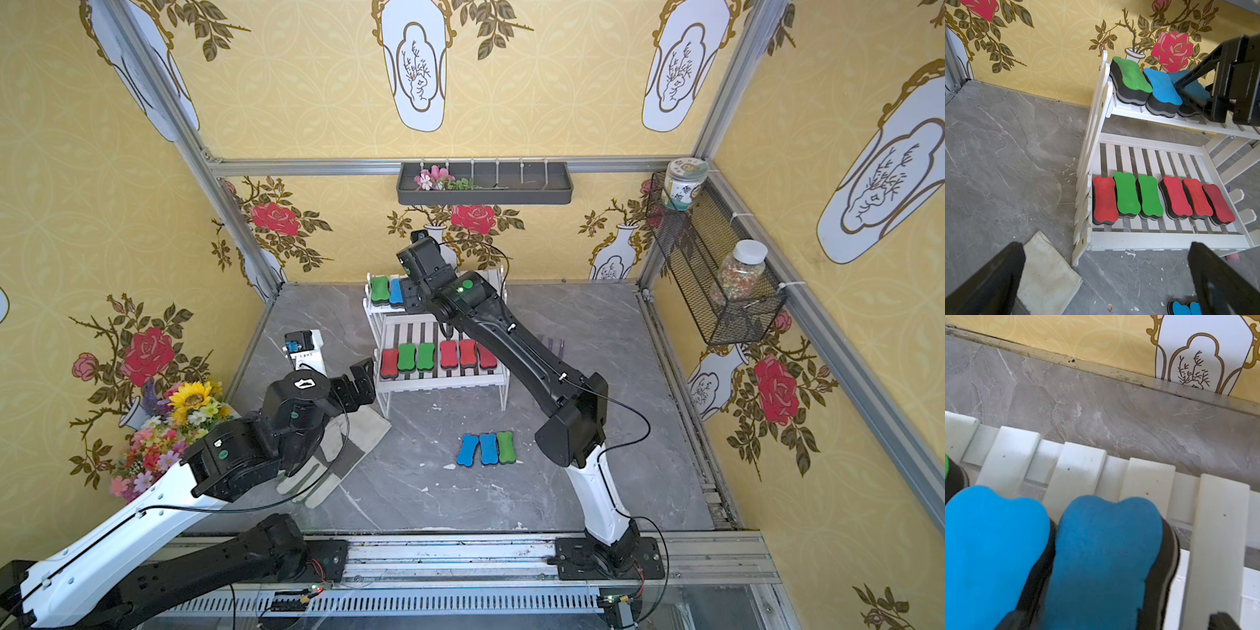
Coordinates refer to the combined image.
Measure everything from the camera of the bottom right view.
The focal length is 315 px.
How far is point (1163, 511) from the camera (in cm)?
12.6
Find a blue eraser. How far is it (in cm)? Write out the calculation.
Pixel: (1101, 580)
Endpoints: (1043, 607), (1161, 624)
Apparent size = √((1161 - 1043)² + (624 - 607)²) = 119 px
Actual size ≈ 3.6 cm
Depth = focal length · actual size / apparent size = 315 · 3.6 / 119 = 9.5 cm
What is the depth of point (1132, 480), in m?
0.134
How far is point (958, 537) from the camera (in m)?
0.107
